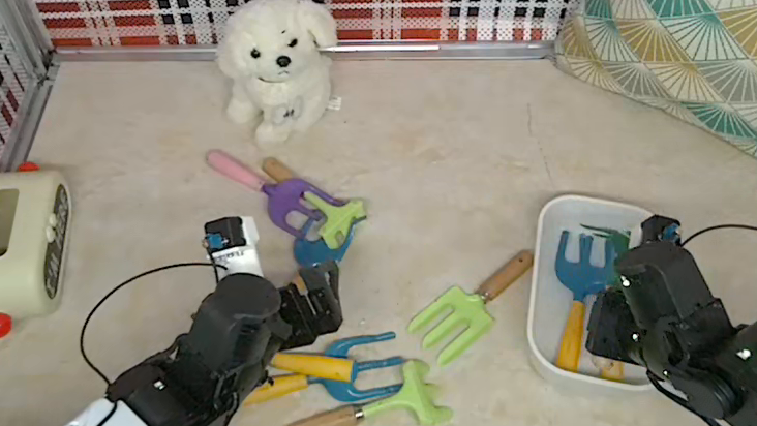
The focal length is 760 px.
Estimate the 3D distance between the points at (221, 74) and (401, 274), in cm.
36.0
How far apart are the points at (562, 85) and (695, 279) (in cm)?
60.5
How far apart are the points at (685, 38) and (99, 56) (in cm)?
91.7
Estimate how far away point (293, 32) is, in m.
0.997
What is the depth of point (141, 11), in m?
1.246
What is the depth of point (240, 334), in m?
0.625
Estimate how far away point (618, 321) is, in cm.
74.6
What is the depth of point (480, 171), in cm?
110.0
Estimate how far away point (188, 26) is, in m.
1.265
